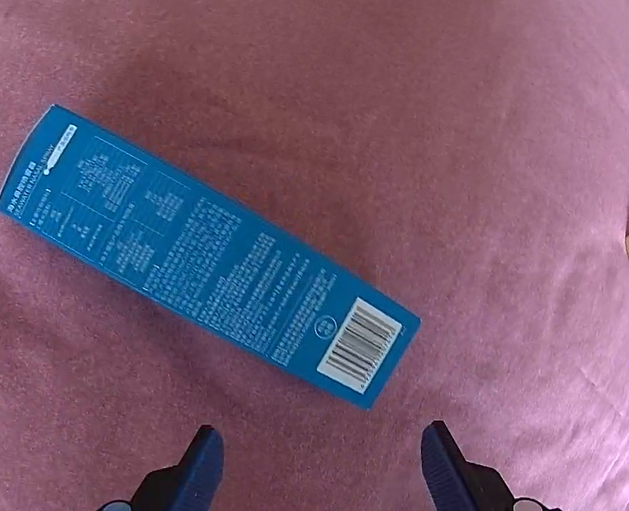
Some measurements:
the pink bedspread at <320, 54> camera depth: 0.203 meters
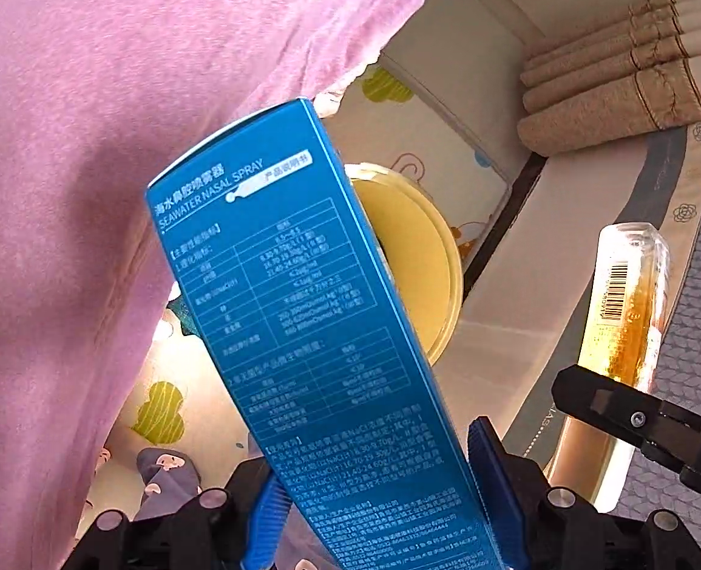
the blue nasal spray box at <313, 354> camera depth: 0.079 meters
